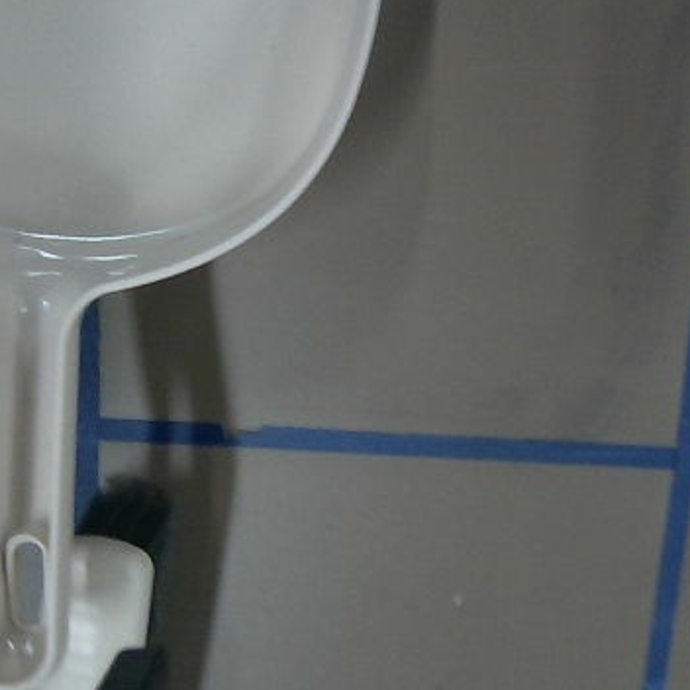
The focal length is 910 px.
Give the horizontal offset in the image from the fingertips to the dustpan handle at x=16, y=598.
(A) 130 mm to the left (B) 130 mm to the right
(A)

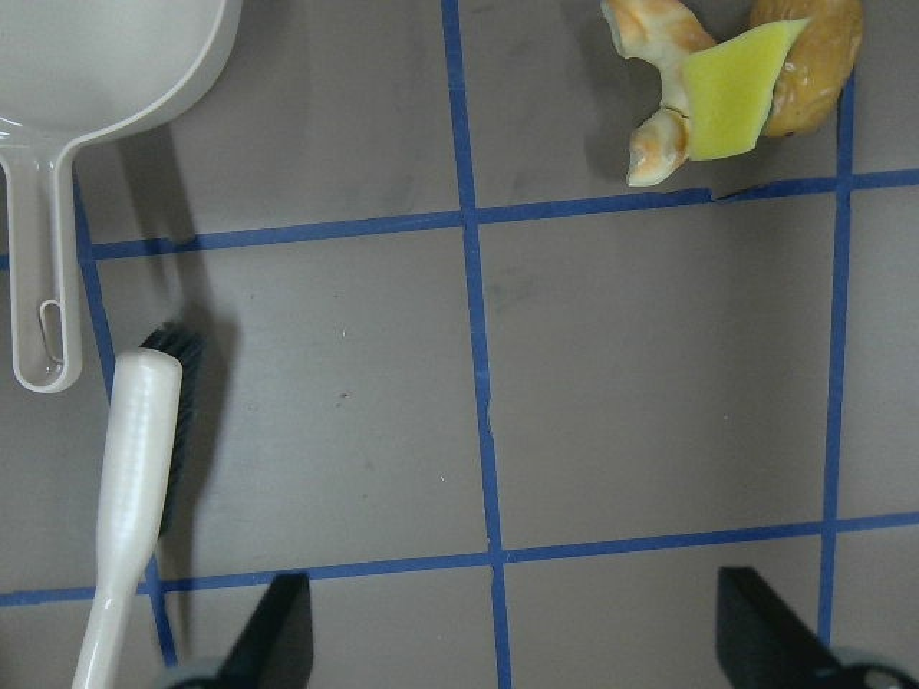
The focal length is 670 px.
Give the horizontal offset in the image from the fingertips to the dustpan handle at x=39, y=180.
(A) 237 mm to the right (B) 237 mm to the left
(B)

